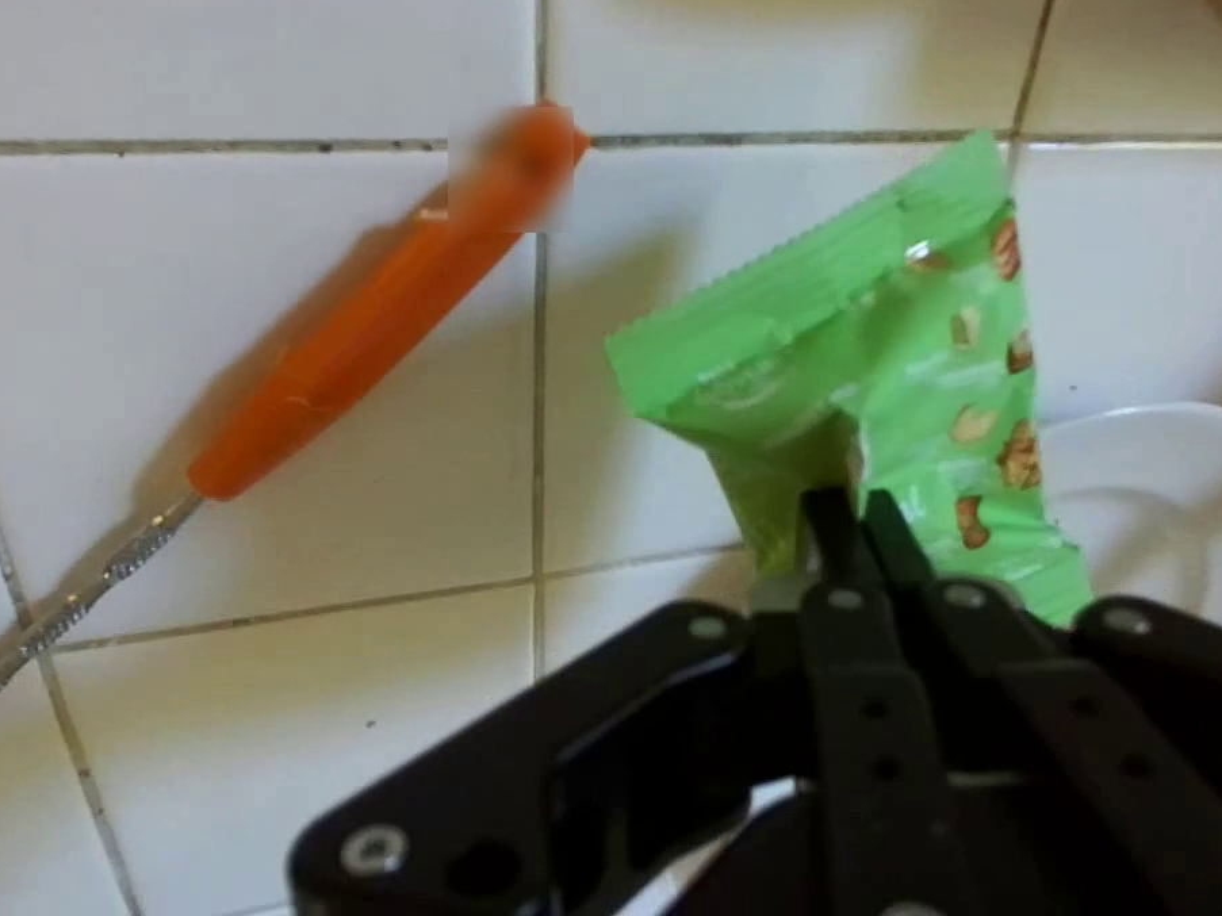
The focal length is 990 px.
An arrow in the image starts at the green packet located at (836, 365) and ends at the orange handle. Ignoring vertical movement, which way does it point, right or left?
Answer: Left.
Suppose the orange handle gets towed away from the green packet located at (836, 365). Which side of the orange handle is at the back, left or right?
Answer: Right.
